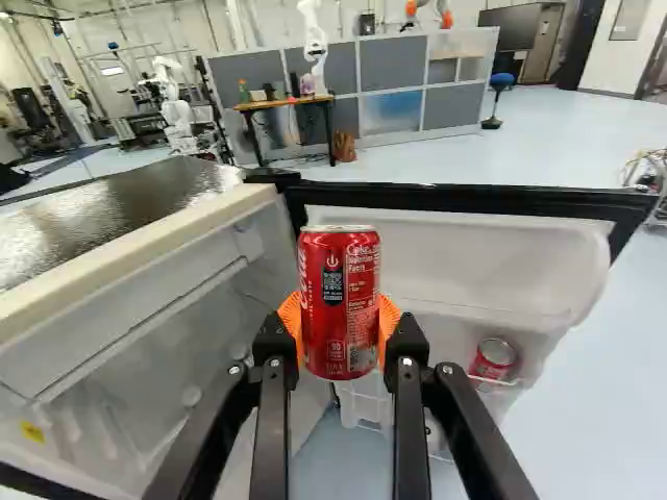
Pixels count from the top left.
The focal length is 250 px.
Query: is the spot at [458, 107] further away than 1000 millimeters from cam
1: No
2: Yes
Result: 2
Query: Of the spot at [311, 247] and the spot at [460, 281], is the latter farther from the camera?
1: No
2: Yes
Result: 2
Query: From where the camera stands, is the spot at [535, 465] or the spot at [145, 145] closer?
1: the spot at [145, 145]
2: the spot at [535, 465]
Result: 2
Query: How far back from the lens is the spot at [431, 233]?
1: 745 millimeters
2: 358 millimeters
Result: 2
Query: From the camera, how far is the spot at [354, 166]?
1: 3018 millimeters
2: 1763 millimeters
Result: 1
